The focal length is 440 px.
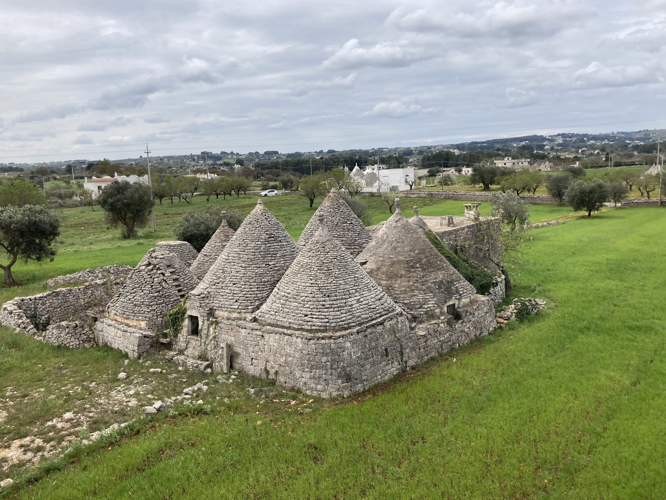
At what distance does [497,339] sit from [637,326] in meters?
5.09

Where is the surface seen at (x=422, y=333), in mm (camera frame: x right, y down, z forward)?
(2461, 2297, 12078)

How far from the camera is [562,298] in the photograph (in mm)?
18266

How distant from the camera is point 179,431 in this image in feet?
28.7

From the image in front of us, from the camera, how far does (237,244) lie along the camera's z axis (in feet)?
41.1

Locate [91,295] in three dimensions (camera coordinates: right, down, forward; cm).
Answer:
(-920, 175, 1678)

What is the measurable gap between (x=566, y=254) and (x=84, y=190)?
6673 centimetres

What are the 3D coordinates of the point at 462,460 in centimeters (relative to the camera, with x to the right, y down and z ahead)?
(237, 384, 805)

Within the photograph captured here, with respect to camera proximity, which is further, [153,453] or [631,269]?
[631,269]

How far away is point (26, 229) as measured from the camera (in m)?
20.9

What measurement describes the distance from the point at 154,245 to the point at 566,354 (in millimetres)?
28019

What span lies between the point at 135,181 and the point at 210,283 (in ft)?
126

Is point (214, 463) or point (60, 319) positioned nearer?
point (214, 463)

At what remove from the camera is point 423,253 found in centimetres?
1393

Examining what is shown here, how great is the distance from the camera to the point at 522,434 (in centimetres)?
880

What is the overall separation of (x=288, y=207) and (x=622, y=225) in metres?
36.1

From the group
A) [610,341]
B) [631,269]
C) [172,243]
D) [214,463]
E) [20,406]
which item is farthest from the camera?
[631,269]

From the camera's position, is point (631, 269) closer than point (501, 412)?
No

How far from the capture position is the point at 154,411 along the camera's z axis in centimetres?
936

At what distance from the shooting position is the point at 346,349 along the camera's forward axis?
10.1m

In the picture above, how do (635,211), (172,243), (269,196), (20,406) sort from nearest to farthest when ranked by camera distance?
(20,406), (172,243), (635,211), (269,196)

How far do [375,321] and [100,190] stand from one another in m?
45.8

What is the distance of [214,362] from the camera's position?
11.3m
